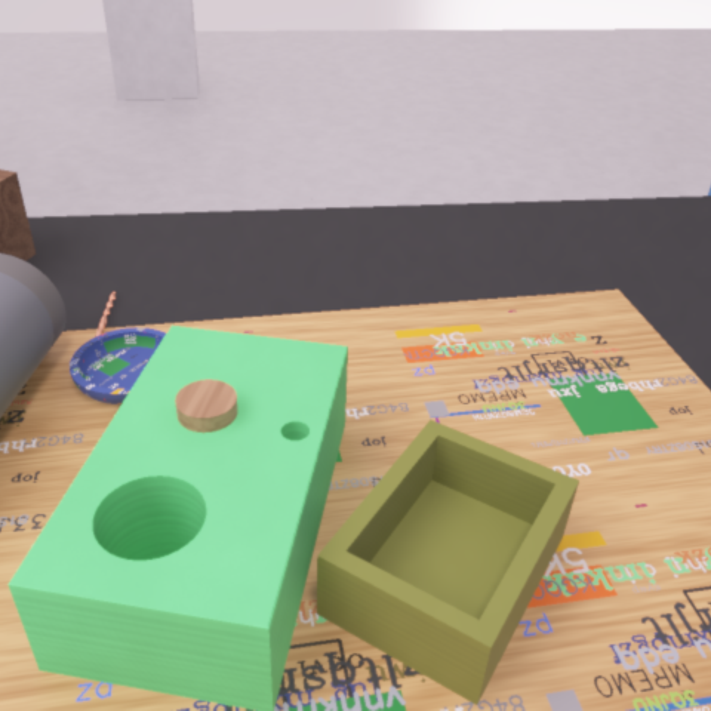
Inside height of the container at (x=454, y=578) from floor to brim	2.5 centimeters
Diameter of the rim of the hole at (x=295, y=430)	1.1 centimeters
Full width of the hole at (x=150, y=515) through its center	3.6 centimeters
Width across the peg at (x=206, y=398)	2.3 centimeters
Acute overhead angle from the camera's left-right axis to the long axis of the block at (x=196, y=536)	81 deg
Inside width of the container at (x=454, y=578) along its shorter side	4.8 centimeters
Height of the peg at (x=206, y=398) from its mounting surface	0.7 centimeters
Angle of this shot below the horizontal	36 deg
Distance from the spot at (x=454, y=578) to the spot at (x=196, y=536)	9.7 centimeters
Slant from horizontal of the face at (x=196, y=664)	90 deg
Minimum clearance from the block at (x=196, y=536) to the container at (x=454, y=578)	0.7 centimeters
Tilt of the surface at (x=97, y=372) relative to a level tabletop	1 deg
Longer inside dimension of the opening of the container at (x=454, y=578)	6.9 centimeters
